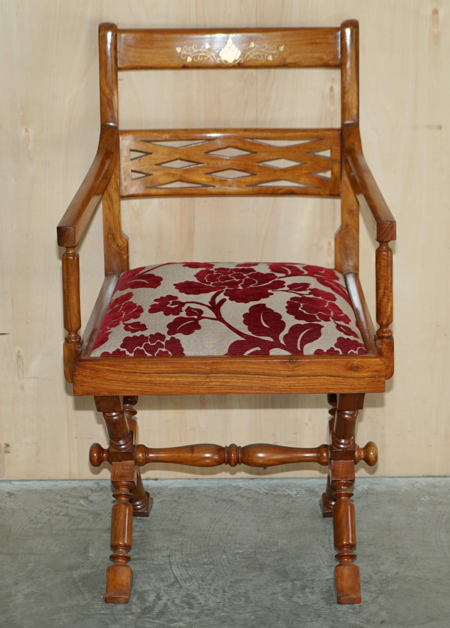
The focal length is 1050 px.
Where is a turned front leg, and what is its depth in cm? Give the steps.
Pixel: (343, 498)
Opposite edges: (343, 394), (345, 603)
Apparent size = sqrt((345 - 343)**2 + (603 - 394)**2) = 209 px
Physical size ~ 38.0 cm
Depth = focal length * physical size / apparent size = 1050 * 38.0 / 209 = 190.9 cm
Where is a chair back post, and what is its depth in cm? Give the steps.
Pixel: (348, 117)
Opposite edges: (346, 272), (349, 19)
Apparent size = sqrt((349 - 346)**2 + (272 - 19)**2) = 253 px
Physical size ~ 49.2 cm
Depth = focal length * physical size / apparent size = 1050 * 49.2 / 253 = 204.2 cm
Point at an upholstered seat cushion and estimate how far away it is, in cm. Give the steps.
Pixel: (228, 311)
Opposite edges: (106, 313), (353, 311)
Apparent size = sqrt((353 - 106)**2 + (313 - 311)**2) = 247 px
Physical size ~ 41.8 cm
Depth = focal length * physical size / apparent size = 1050 * 41.8 / 247 = 177.7 cm
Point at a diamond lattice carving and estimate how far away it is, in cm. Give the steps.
Pixel: (227, 151)
Opposite edges: (121, 163), (338, 161)
Apparent size = sqrt((338 - 121)**2 + (163 - 161)**2) = 217 px
Physical size ~ 42.7 cm
Depth = focal length * physical size / apparent size = 1050 * 42.7 / 217 = 206.6 cm
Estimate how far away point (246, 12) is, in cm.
210.9
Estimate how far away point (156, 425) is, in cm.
231.1
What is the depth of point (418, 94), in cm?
214.6
